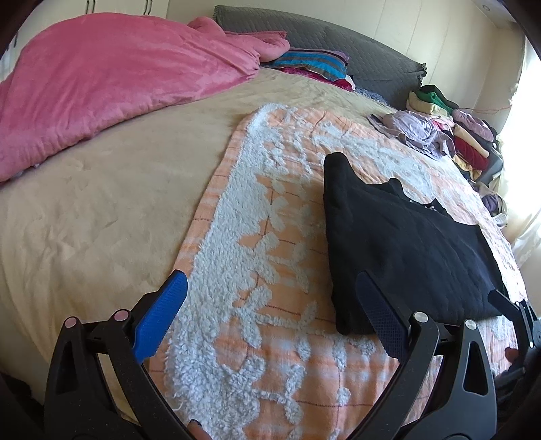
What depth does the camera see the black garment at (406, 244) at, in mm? It's roughly 203 millimetres from the lens.
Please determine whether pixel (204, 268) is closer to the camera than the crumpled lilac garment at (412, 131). yes
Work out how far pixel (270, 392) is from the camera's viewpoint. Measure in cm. 10.9 centimetres or so.
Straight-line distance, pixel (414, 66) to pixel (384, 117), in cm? Just about 150.2 centimetres.
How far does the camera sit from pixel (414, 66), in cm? 126.3 centimetres or so.
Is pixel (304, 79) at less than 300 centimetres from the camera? yes
